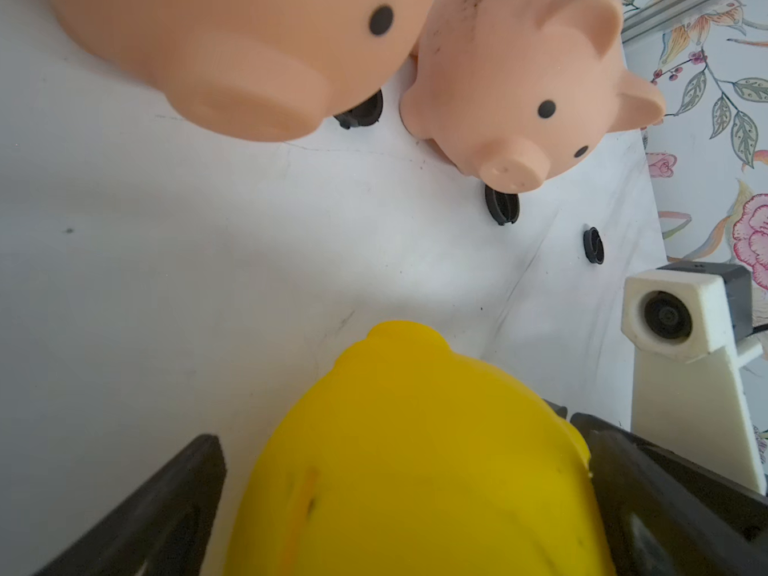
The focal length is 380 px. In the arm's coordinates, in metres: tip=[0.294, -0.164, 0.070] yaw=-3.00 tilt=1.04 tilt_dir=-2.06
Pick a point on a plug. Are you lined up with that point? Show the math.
Plug: at (502, 205)
Going straight down, the gripper lands at: (287, 430)
Error right in the picture ≈ 0.145 m
Error up in the picture ≈ 0.121 m
Picture right, in the arm's axes = (cos(yaw), sin(yaw)) = (cos(-3.00), sin(-3.00)) = (-0.990, -0.141)
Picture up, in the arm's axes = (-sin(yaw), cos(yaw)) = (0.141, -0.990)
Move = error right * picture right + error up * picture up = 0.145 * (-0.990, -0.141) + 0.121 * (0.141, -0.990) = (-0.126, -0.140) m
Goal = tip + move = (0.294, -0.164) + (-0.126, -0.140) = (0.168, -0.304) m
Distance to move = sqrt((-0.126)^2 + (-0.140)^2) = 0.188 m
Lined up (within 0.02 m)? 0.188 >= 0.02, so no
